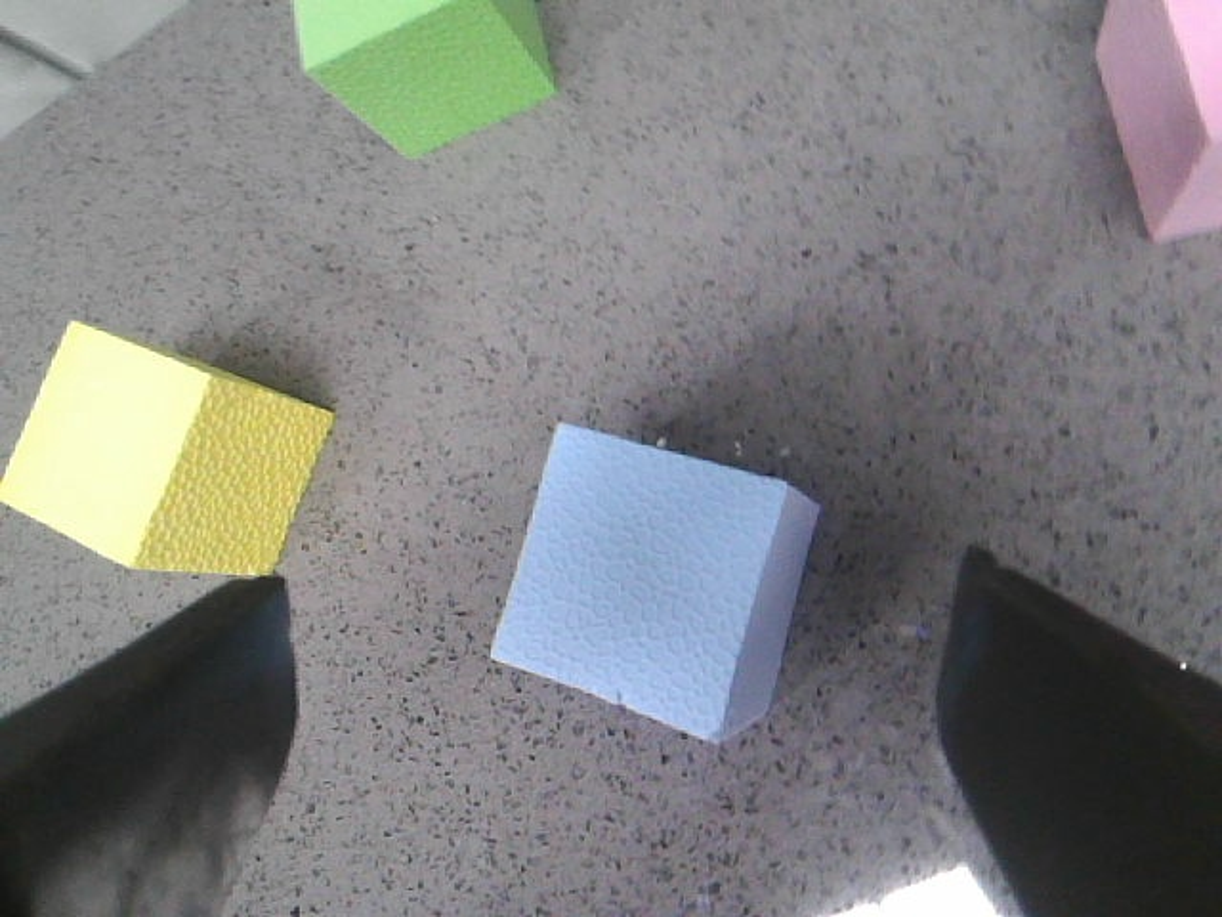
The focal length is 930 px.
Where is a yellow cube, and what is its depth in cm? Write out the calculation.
Position in the image: (155, 457)
Edges: (124, 562), (199, 364)
Apparent size = √((199 - 124)² + (562 - 364)²) = 212 px
Physical size ≈ 6.0 cm
Depth = focal length · physical size / apparent size = 930 · 6.0 / 212 = 26.3 cm
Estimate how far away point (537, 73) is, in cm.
31.0
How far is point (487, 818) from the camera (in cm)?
28.0
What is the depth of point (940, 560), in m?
0.25
